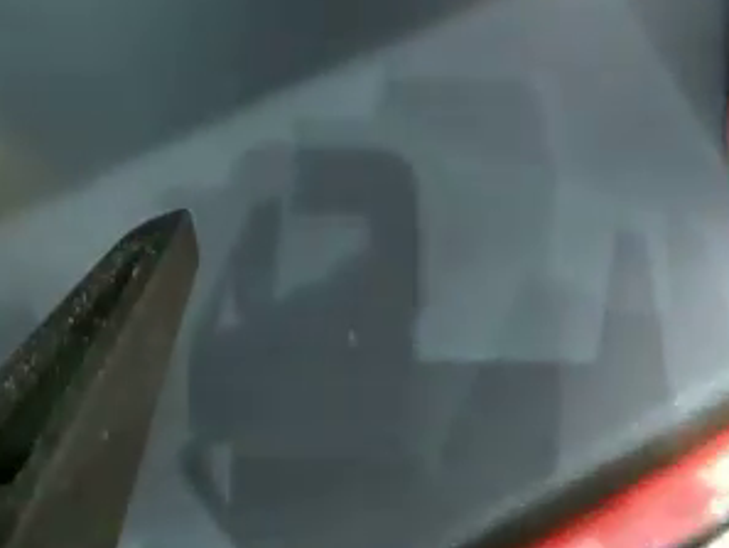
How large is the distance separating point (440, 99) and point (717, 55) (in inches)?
3.01

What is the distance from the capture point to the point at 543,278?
196mm

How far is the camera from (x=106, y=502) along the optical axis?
96 mm

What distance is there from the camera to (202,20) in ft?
0.729

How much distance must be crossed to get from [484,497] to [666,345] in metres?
0.058

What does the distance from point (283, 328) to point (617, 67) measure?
11.1 centimetres

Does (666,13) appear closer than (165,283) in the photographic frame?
No

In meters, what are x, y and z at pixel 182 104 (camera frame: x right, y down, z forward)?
(-0.047, -0.044, 0.216)

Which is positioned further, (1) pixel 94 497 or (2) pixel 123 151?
(2) pixel 123 151

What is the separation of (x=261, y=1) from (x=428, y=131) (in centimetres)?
6.0

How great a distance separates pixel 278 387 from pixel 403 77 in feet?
0.286

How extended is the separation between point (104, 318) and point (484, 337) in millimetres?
110

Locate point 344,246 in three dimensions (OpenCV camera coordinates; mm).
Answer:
(-4, -7, 202)

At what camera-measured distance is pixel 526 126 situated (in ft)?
0.678

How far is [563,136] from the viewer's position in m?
0.205

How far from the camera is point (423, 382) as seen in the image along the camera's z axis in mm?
192

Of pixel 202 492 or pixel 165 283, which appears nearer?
pixel 165 283

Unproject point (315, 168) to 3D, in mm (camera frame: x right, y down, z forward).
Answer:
(-12, -27, 208)

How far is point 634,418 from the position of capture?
0.606 ft

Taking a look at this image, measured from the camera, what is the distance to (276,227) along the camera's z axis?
0.205 meters

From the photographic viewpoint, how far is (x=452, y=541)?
18.1 cm
